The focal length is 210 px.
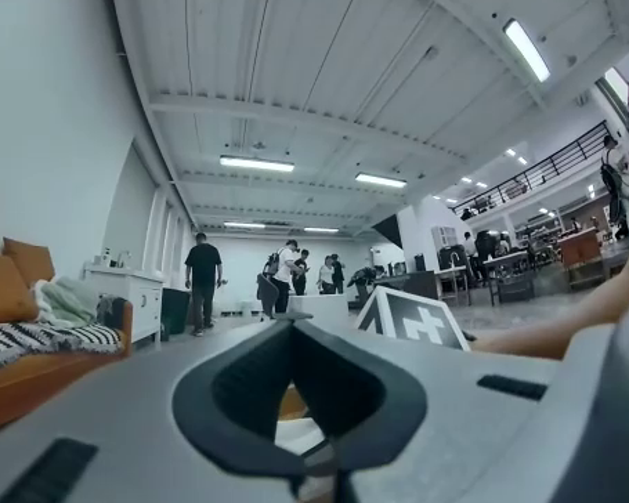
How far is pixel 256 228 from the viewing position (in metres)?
5.248

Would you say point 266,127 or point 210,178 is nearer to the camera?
point 266,127

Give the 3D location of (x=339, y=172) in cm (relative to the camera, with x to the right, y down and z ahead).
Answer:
(52.6, -159.3, 401.4)

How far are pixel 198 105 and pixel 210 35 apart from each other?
0.841 metres

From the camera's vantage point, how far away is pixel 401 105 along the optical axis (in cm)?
239.3

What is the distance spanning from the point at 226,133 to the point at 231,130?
10.8 centimetres

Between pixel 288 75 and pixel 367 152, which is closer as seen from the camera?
pixel 288 75

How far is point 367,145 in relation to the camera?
323.9 cm

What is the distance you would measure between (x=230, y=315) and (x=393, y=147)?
5.193 metres

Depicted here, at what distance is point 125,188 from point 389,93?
369.2 cm

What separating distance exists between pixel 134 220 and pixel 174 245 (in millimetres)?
2099

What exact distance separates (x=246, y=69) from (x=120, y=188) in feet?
6.987

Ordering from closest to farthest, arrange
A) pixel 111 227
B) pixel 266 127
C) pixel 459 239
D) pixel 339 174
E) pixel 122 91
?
pixel 122 91, pixel 111 227, pixel 266 127, pixel 339 174, pixel 459 239

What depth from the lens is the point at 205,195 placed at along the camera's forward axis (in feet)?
13.507

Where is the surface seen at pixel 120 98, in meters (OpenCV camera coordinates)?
(-1.990, -1.526, 1.250)

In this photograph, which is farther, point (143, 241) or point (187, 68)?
point (143, 241)

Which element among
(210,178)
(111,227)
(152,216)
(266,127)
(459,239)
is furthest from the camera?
(459,239)

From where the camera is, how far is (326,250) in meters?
5.240

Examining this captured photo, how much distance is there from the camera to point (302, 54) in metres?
1.594

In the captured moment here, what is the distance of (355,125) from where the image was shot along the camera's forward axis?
8.802ft

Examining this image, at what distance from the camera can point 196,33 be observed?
1.133 meters

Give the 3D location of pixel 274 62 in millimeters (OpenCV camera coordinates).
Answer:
(-382, -1991, 1646)

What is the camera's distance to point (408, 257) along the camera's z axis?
4.918 m
